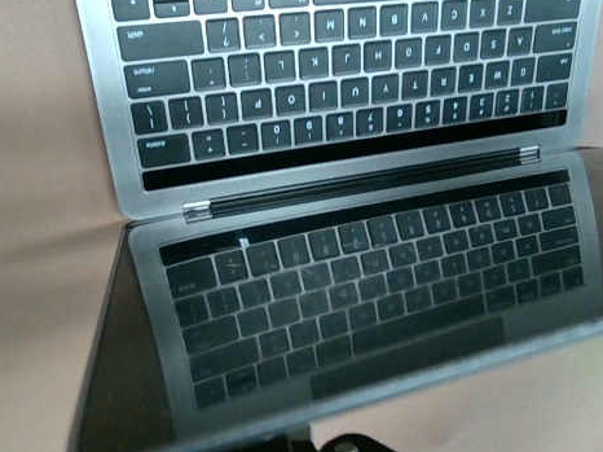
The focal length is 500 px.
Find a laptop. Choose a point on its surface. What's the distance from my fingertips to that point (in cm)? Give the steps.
Where the fingertips would meet: at (245, 396), depth ~ 16.4 cm
Laptop: at (340, 77), depth ~ 27.9 cm
Forward = object depth - fingertip depth = 27.9 - 16.4 = 11.5 cm
Right of the fingertips ~ 4.6 cm
Down from the fingertips ~ -13.4 cm
Distance = sqrt(forward**2 + right**2 + down**2) = sqrt(11.5**2 + 4.6**2 + (-13.4)**2) = 18.2 cm
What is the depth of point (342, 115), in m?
0.288
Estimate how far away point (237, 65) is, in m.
0.261
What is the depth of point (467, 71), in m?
0.300
